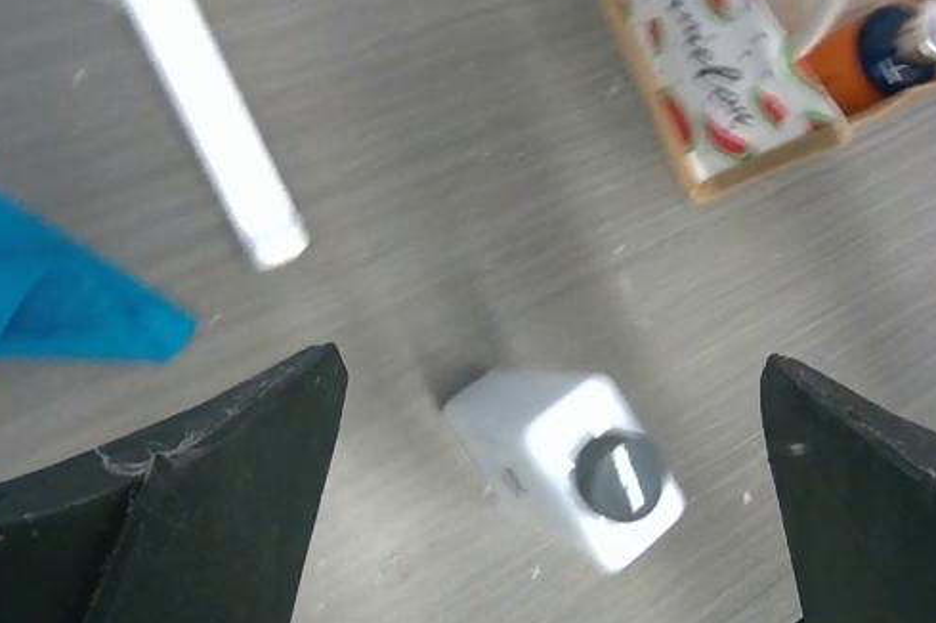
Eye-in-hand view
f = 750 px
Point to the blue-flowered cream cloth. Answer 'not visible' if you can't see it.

not visible

Locate the teal cloth and estimate the distance from the camera (cm). Answer 'not visible' if you can't see it.

46,295, 37.0 cm

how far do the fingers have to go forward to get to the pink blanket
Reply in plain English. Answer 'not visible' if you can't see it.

not visible

